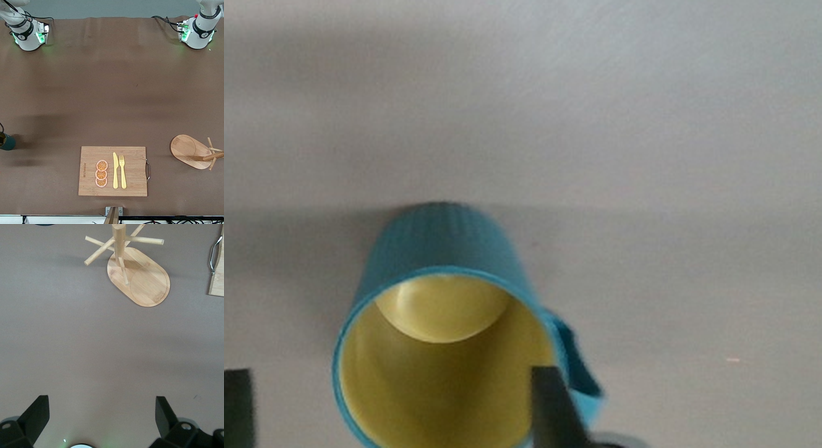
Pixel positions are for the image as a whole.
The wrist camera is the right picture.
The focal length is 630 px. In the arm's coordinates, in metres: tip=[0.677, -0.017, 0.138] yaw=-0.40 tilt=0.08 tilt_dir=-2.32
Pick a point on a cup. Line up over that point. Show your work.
Cup: pixel (444, 338)
Going straight down, the gripper lands at: (414, 231)
Gap right in the image ≈ 0.015 m
Gap up in the image ≈ -0.056 m
Image right, in the arm's axes = (cos(yaw), sin(yaw)) = (cos(-0.40), sin(-0.40)) = (0.921, -0.389)
Image up, in the arm's axes = (-sin(yaw), cos(yaw)) = (0.389, 0.921)
Move = gap right · image right + gap up · image up = 0.015 · (0.921, -0.389) + (-0.056) · (0.389, 0.921) = (-0.008, -0.057) m
Target = tip + move = (0.677, -0.017) + (-0.008, -0.057) = (0.669, -0.074) m
Length of the move = √((-0.008)² + (-0.057)²) = 0.058 m
Lined up before moving (within 0.02 m)? 0.058 ≥ 0.02, so no
